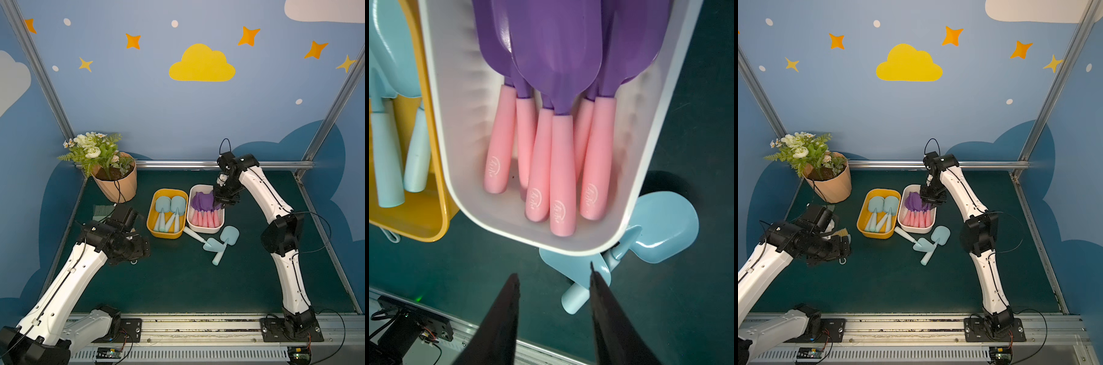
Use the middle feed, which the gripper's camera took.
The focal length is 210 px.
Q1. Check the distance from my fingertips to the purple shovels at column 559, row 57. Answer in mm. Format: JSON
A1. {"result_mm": 139}

